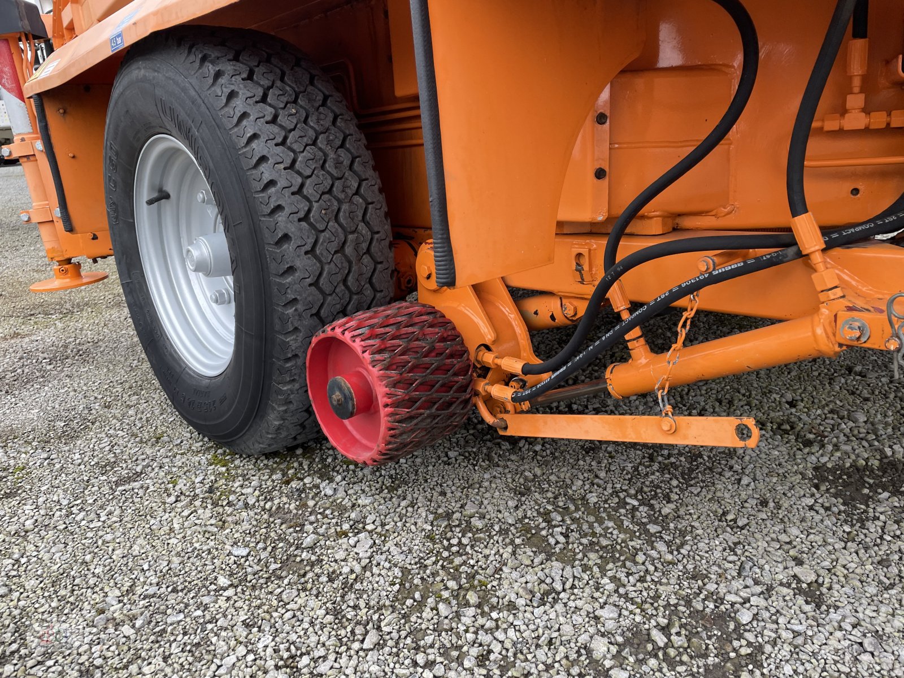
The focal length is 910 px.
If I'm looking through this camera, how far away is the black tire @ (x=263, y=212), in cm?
The camera is 193.0 cm from the black tire @ (x=263, y=212).
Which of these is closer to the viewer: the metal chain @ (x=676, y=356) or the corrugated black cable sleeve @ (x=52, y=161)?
The metal chain is closer.
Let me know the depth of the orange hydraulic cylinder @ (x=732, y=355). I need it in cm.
Somewhere near 162.5 cm.
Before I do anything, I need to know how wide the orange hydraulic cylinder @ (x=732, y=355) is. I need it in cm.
6.6 cm wide.
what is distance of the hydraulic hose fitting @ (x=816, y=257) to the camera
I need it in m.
It's about 1.490 m away.
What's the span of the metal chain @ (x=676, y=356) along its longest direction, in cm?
close to 23.6 cm
